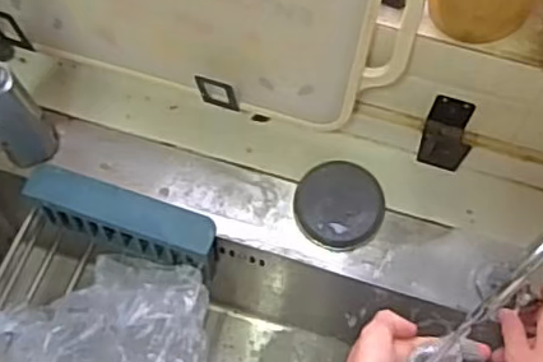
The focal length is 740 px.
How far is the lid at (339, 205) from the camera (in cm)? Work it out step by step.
Opposite edges: (293, 207), (386, 207)
Real size ≈ 9.0 cm
Size in pixels = 386 - 293 = 93 px
Depth = focal length × real size / size in pixels = 740 × 9.0 / 93 = 71.6 cm
